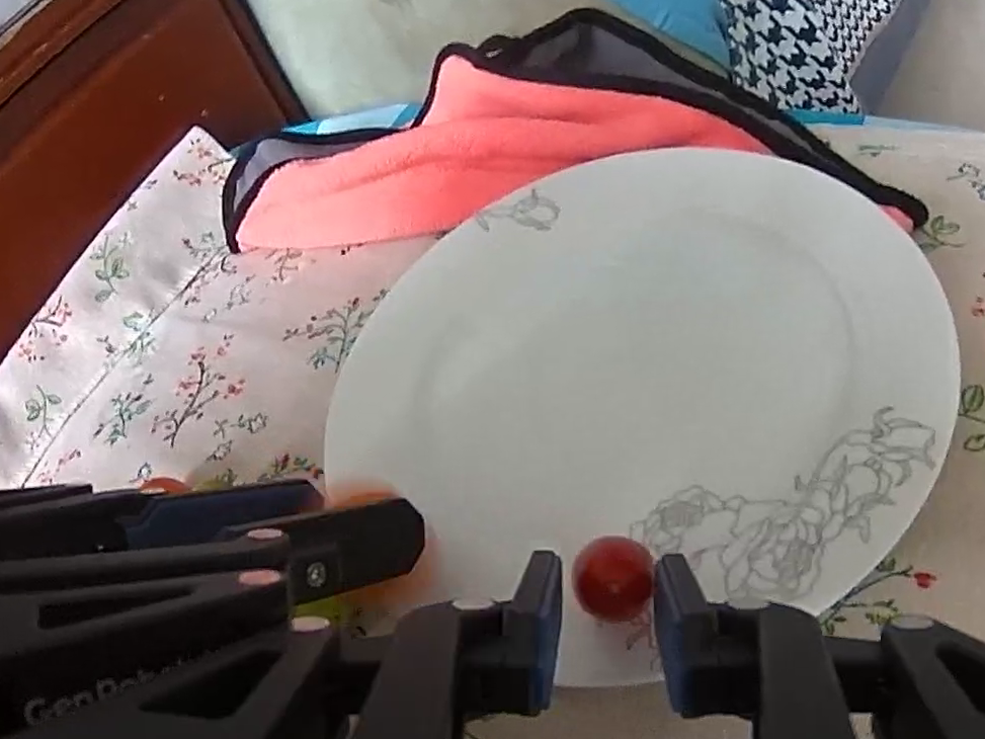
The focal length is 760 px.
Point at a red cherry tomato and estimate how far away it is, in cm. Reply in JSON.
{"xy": [611, 573], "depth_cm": 13.9}
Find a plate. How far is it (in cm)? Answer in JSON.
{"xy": [702, 354], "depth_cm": 23.8}
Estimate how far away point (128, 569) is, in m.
0.098
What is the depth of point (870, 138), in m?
0.292
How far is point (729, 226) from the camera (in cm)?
26.3
